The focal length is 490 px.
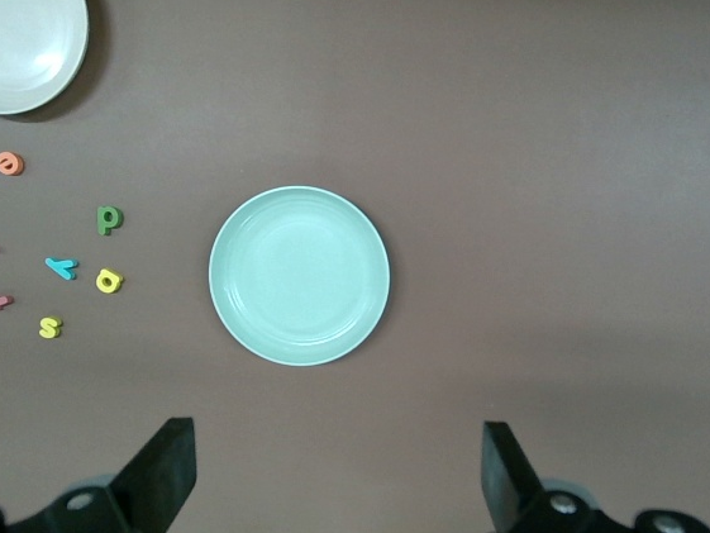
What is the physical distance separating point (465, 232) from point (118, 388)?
0.450 m

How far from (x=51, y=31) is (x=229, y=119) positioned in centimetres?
21.8

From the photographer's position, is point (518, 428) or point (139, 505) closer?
point (139, 505)

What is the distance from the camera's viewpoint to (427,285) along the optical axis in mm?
556

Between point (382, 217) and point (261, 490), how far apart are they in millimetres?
362

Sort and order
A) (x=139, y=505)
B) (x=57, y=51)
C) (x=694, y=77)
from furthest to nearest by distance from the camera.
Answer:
(x=57, y=51) → (x=694, y=77) → (x=139, y=505)

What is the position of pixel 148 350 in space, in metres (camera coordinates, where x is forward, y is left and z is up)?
(0.590, 0.244, -0.099)

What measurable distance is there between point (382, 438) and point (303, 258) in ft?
0.763

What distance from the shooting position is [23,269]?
1.932 feet

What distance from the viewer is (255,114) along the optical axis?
1.790 feet

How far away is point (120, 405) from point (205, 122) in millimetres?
353

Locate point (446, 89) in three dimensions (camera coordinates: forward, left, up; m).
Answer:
(0.527, -0.100, 0.194)

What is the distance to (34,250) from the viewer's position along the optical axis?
0.585m

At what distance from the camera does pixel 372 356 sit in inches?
22.48

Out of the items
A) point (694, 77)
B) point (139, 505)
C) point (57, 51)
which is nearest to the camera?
point (139, 505)

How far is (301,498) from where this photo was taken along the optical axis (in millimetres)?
600

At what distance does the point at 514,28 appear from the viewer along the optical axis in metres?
0.513

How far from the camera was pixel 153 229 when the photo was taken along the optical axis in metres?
0.571

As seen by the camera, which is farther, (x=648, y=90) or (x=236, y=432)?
(x=236, y=432)

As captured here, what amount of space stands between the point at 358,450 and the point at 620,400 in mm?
311

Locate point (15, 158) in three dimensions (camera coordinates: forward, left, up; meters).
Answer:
(0.563, 0.384, 0.122)

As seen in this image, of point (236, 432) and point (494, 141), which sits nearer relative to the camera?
point (494, 141)

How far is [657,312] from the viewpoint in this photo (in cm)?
54.0
